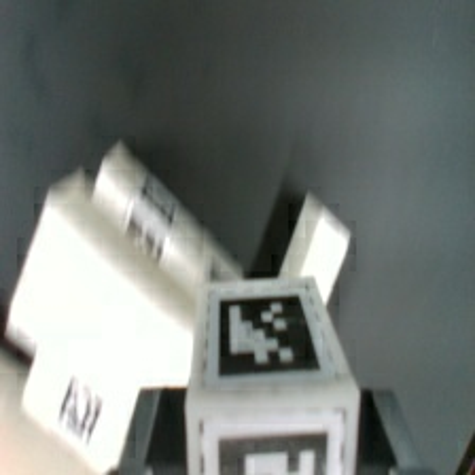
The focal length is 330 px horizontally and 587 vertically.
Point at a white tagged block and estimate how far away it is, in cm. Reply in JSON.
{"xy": [317, 249], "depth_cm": 19.9}
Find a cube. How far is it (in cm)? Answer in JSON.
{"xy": [200, 253], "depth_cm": 21.1}
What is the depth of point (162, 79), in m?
0.204
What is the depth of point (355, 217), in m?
0.230
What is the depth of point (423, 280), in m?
0.242
